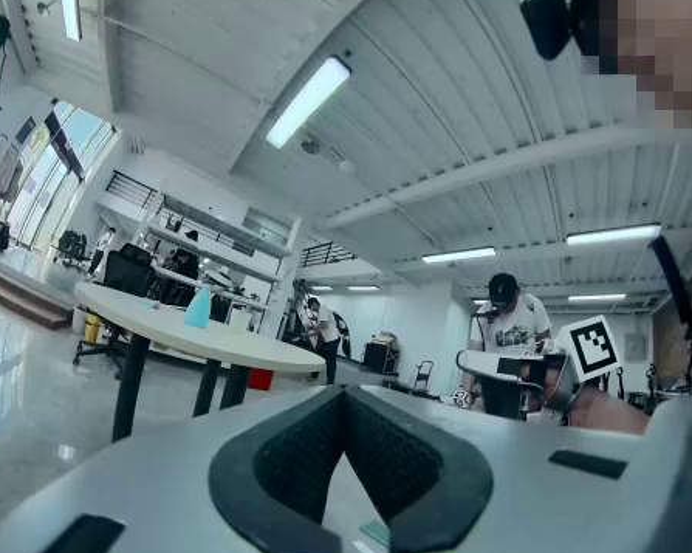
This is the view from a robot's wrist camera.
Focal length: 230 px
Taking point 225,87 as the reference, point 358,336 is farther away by 467 centimeters.
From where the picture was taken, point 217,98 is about 202 centimeters away.
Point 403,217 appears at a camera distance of 357 centimeters.
